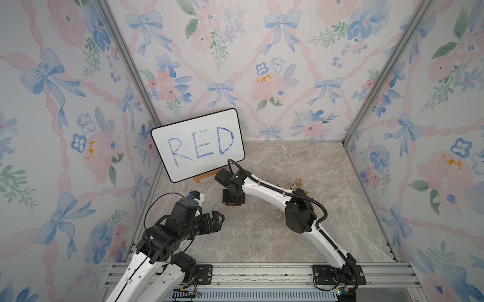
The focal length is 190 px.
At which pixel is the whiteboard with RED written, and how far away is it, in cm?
(195, 146), 94.2 cm
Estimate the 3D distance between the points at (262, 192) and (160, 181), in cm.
67.4
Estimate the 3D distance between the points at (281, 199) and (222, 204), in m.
0.437
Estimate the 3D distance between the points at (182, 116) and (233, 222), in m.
0.686
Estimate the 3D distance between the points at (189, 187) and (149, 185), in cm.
25.8
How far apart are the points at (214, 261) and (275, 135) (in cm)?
81.7
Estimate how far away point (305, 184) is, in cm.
103.5
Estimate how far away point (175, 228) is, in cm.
51.4
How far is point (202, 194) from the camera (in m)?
0.676
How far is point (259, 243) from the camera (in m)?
0.842
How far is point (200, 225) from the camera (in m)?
0.608
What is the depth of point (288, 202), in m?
0.586
